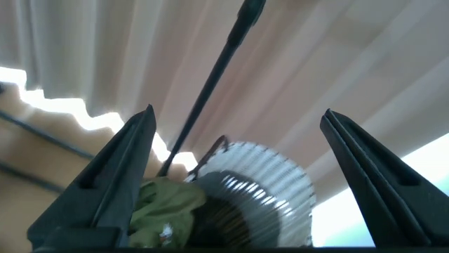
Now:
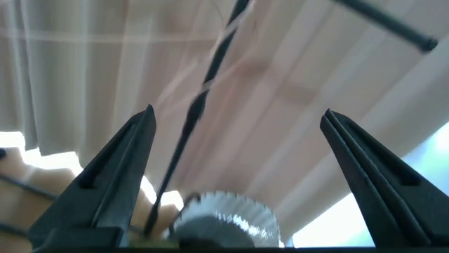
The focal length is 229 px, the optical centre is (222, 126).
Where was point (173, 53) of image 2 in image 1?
out of view
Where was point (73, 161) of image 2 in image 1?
[79, 107]
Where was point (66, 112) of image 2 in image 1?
[72, 45]
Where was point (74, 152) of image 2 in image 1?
[80, 99]
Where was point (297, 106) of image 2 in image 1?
[345, 55]
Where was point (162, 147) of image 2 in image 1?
[179, 97]
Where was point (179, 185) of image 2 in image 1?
[193, 145]
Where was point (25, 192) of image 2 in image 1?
[24, 131]
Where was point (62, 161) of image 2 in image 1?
[66, 107]
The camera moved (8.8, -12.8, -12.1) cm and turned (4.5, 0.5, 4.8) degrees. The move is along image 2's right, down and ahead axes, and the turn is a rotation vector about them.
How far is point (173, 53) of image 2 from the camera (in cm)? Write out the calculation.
Same point in image 1: out of view, so can't triangulate
Depth by eye ~ 77.4 cm
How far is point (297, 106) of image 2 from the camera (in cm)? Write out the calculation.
Same point in image 1: (345, 55)
Lens distortion: small
Without the rotation = (345, 55) rotated by (-4.5, -0.5, -4.8) degrees = (334, 65)
Shift in y = 65 - 106 = -41 px
Pixels from centre = 65 - 126 = -61 px
Depth = (focal length * move down - pixels from centre * move ahead) / shift = (229 * (-12.8) - (-61) * (-12.1)) / (-41) = (-2931.2 - 738.1) / (-41) = -3669.3 / (-41) = 89.5 cm
